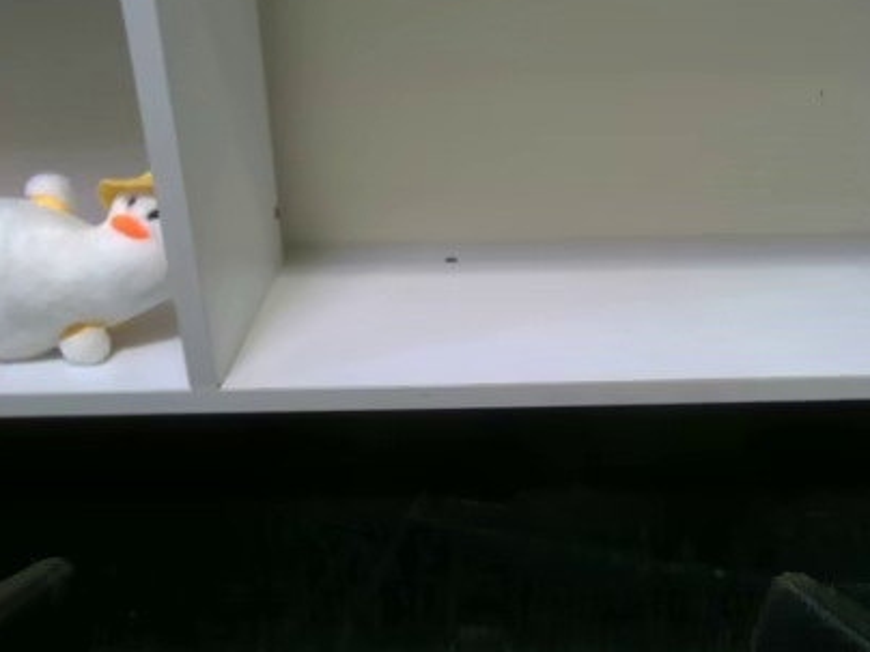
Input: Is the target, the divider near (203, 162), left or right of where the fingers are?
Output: left
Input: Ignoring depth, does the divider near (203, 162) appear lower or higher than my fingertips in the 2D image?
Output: higher
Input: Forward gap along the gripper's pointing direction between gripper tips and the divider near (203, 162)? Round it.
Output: 23 cm
